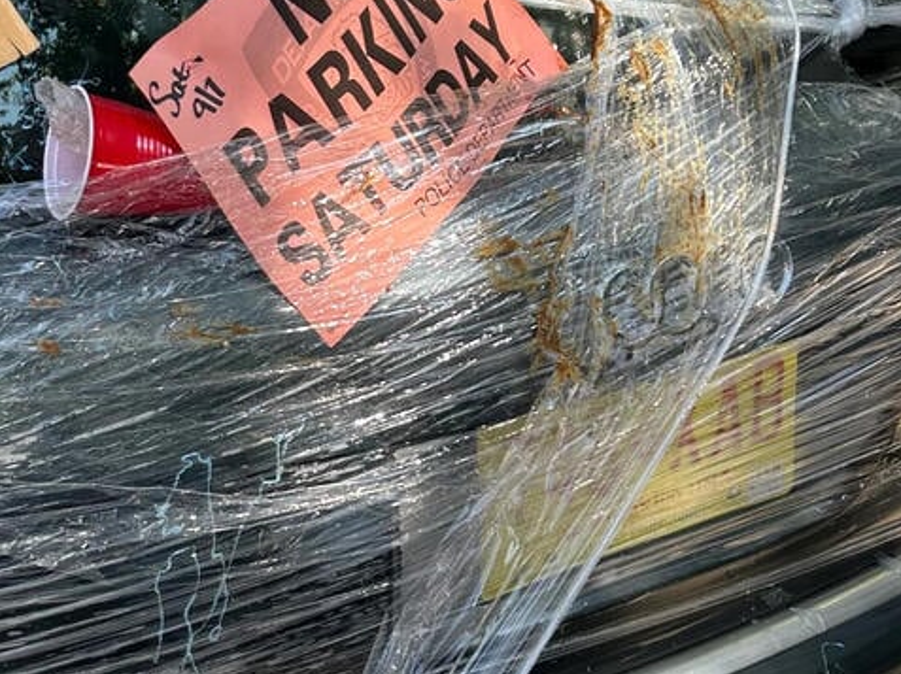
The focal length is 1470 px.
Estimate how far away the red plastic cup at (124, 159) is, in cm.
149.3
